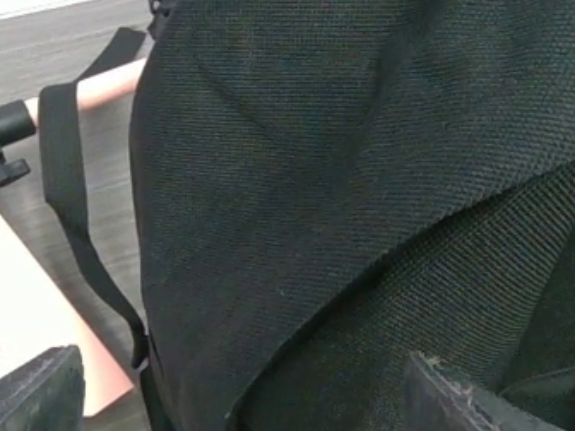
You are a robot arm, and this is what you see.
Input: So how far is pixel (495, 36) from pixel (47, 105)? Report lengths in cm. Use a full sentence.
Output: The actual distance between pixel (495, 36) and pixel (47, 105) is close to 39.3 centimeters.
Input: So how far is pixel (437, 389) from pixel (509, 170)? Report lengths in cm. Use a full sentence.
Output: The actual distance between pixel (437, 389) and pixel (509, 170) is close to 3.7 centimeters.
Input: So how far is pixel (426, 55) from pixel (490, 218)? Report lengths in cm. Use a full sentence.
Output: The actual distance between pixel (426, 55) and pixel (490, 218) is close to 3.3 centimeters.
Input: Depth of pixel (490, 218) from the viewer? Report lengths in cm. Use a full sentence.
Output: In camera coordinates, pixel (490, 218) has a depth of 13.6 centimeters.
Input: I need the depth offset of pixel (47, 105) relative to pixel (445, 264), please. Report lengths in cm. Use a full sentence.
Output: Pixel (47, 105) is more remote from the camera than pixel (445, 264) by 33.2 centimeters.
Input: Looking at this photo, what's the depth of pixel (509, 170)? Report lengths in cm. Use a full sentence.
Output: In this image, the depth of pixel (509, 170) is roughly 12.2 centimeters.
